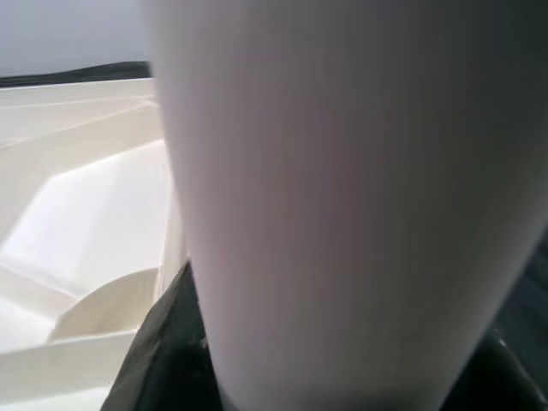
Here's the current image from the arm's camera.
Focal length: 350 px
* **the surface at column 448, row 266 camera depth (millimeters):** 53
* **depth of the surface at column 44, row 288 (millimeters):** 181
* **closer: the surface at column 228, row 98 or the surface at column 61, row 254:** surface at column 228, row 98
